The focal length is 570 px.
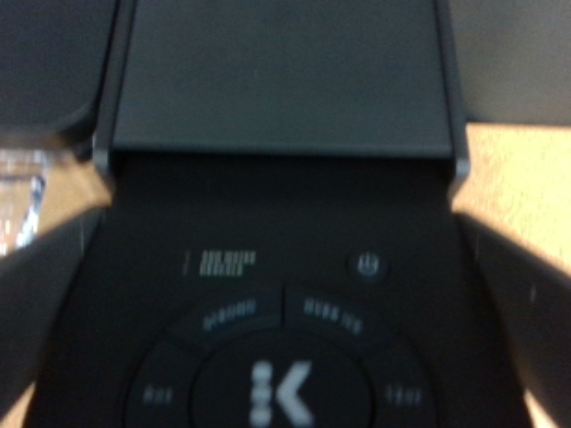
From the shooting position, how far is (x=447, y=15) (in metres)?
0.206

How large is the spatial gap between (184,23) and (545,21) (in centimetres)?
31.1

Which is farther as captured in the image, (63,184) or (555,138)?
(555,138)

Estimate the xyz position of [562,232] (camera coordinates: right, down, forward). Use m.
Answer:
(0.245, 0.016, 0.500)

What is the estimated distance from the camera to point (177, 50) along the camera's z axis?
0.644 feet

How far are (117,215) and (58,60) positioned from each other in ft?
0.218

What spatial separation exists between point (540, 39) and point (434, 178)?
310 millimetres

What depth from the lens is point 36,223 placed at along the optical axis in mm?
204

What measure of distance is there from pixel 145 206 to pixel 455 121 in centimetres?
10.3

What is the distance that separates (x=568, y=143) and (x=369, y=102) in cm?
42.3

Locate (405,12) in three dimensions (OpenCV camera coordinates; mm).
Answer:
(43, -73, 206)

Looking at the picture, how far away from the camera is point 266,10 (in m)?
0.205

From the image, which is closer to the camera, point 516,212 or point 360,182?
point 360,182

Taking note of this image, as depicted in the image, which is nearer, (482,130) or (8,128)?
(8,128)

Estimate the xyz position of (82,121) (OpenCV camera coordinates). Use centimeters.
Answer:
(-6.6, -3.0, 18.8)

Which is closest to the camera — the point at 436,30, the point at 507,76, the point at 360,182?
the point at 360,182

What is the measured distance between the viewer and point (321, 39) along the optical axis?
20.0 cm

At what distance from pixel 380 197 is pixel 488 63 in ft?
1.146

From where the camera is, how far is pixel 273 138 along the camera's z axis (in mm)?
182

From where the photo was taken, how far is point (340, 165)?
0.182 metres

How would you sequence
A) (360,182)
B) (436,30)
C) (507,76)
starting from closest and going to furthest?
(360,182)
(436,30)
(507,76)

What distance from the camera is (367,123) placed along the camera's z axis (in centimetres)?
18.5

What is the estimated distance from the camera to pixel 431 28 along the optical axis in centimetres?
20.3
